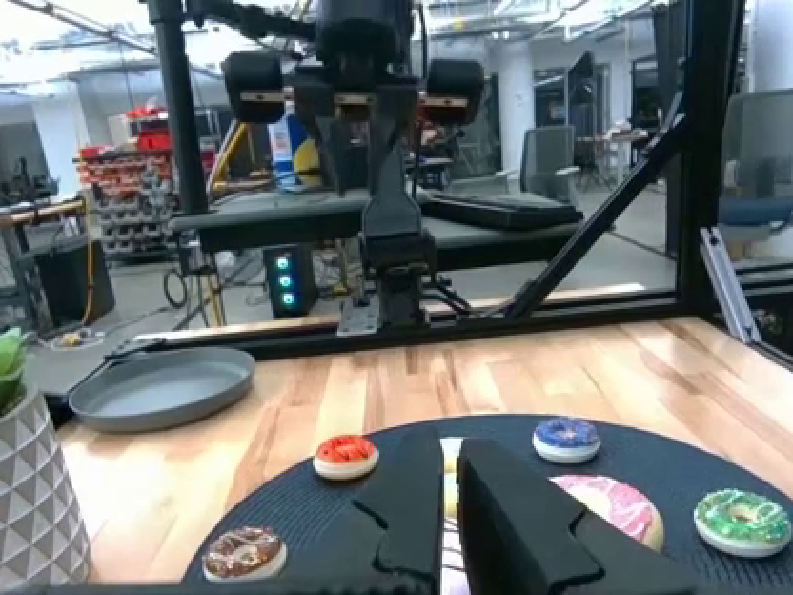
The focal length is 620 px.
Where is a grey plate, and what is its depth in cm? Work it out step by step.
Pixel: (161, 389)
Edges: (75, 412), (254, 367)
Size in the image = √((254 − 75)² + (412 − 367)²) = 185 px
True size ≈ 19.0 cm
Distance from the camera = focal length × true size ÷ size in the image = 620 × 19.0 ÷ 185 = 63.7 cm
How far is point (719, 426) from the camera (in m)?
0.51
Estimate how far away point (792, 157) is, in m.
3.35
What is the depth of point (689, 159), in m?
0.71
